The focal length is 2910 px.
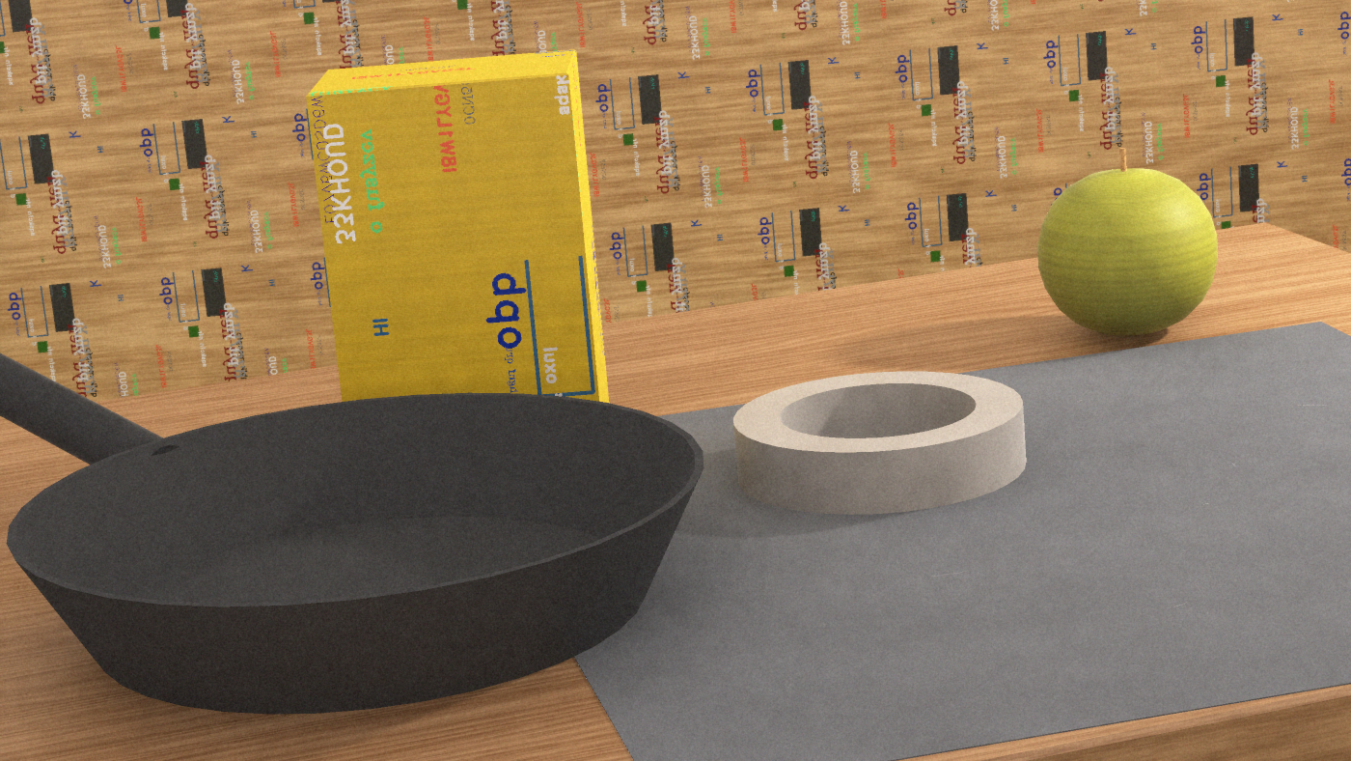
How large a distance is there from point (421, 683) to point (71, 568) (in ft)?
0.54

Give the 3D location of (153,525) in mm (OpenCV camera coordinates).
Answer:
(-192, 53, 1071)

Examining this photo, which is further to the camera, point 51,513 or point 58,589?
point 51,513

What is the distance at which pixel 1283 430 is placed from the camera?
1.14 meters

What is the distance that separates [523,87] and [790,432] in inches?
6.55

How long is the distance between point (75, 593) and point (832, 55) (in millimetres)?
3370

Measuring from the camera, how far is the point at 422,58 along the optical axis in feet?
13.70

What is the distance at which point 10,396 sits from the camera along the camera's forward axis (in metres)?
1.14

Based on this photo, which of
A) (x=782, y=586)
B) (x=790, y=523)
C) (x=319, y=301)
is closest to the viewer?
(x=782, y=586)

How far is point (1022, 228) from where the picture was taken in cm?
431.4

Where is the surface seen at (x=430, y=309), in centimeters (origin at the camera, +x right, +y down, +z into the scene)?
(-9.5, -2.8, 113.5)

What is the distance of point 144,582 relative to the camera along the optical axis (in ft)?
3.46

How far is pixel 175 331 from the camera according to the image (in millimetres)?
4246

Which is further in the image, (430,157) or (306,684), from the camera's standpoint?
(430,157)

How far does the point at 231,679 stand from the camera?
92.1 cm

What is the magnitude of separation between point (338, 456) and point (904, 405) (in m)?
0.23

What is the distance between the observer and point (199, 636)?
909mm
